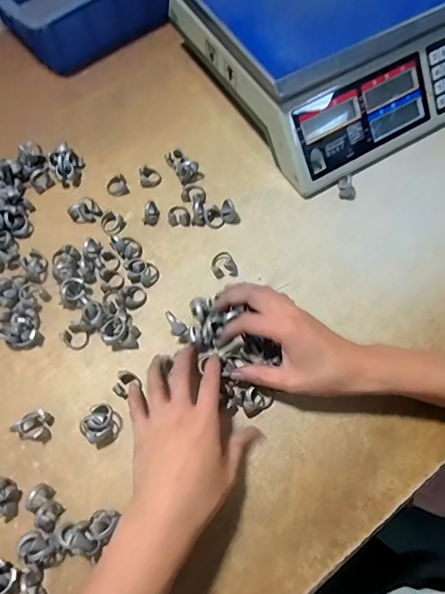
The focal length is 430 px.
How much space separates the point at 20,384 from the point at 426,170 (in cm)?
48.7

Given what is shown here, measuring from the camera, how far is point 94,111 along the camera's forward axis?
54.2 cm

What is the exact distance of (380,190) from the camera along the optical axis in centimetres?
48.3

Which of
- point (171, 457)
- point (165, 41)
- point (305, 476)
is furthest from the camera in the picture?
point (165, 41)

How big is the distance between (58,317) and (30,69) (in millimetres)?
368

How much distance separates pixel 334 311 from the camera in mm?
427

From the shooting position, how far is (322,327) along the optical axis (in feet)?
1.186

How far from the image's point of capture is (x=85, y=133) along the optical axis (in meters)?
0.527

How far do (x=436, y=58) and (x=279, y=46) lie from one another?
19.0 cm

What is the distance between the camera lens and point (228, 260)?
1.419 feet

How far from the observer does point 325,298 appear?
43.2cm

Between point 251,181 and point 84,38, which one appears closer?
point 251,181

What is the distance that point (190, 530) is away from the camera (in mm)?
293

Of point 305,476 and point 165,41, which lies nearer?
point 305,476

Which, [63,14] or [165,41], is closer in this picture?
[63,14]

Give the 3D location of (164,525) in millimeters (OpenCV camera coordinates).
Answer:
(-40, 155, 290)

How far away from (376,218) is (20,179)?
1.323ft

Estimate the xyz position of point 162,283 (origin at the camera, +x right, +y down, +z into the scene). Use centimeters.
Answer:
(-6.2, -1.4, 44.3)

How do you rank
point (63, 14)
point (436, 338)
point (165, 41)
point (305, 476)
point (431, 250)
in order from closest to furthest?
1. point (305, 476)
2. point (436, 338)
3. point (431, 250)
4. point (63, 14)
5. point (165, 41)

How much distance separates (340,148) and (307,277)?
153mm

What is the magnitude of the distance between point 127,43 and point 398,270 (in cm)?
47.8

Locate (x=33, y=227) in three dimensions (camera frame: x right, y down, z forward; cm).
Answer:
(-20.9, -7.7, 47.2)

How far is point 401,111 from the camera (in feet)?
1.622
